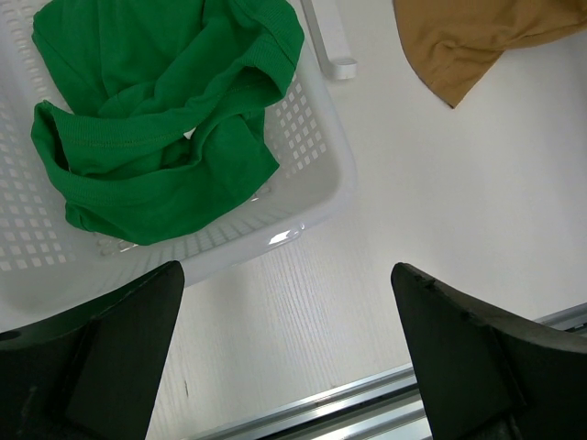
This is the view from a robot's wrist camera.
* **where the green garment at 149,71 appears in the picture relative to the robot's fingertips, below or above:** Above.
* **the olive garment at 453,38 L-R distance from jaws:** Right 18.7 cm.
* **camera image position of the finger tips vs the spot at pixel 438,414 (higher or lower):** Higher.
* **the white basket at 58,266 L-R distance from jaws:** Left 18.6 cm.
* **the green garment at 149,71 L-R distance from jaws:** Left 12.2 cm.
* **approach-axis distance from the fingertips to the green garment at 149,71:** 21.0 cm.
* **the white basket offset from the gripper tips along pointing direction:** 7.3 cm.
